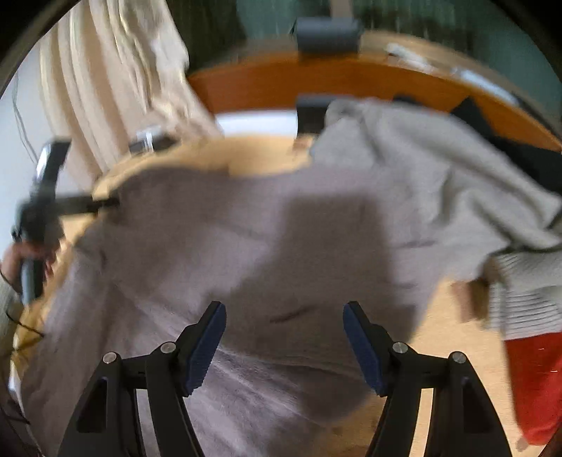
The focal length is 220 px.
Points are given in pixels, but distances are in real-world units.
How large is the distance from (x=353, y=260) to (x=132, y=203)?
0.293 m

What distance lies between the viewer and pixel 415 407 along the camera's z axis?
0.041 metres

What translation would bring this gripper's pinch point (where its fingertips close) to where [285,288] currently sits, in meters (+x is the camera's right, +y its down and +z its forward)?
(-0.001, -0.007, 0.023)

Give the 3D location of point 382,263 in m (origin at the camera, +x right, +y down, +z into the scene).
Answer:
(0.072, 0.012, 0.148)

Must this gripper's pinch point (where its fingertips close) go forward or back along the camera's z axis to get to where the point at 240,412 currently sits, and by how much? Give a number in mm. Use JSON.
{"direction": "back", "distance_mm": 27}

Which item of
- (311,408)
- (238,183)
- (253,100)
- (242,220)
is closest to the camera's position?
(311,408)

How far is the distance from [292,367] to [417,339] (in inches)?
3.70

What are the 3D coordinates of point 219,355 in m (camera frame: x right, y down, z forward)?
(-0.044, 0.072, 0.126)

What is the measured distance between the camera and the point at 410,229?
0.159 meters

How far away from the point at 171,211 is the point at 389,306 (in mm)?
238

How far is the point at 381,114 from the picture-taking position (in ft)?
0.613

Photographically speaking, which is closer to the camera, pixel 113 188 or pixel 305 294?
pixel 305 294

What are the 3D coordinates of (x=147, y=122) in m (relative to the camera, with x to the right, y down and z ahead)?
(-0.402, -0.365, 0.461)

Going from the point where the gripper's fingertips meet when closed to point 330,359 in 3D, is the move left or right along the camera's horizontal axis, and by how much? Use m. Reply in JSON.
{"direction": "right", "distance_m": 0.026}

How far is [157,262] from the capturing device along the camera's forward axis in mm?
176

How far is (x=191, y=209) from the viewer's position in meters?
0.227

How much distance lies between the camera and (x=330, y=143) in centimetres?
25.5

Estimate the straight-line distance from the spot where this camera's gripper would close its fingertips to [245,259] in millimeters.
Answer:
62

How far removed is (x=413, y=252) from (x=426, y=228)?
32mm

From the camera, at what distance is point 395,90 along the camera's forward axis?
0.245m

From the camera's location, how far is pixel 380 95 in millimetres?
263

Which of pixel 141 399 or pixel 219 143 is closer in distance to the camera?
pixel 141 399

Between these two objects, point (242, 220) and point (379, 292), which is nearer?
point (379, 292)

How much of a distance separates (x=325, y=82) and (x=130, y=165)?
49.6 centimetres

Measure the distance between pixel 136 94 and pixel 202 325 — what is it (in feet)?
1.701

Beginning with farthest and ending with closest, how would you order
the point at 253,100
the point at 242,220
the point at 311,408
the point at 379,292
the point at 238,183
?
1. the point at 253,100
2. the point at 238,183
3. the point at 242,220
4. the point at 379,292
5. the point at 311,408

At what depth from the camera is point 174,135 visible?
1.310 ft
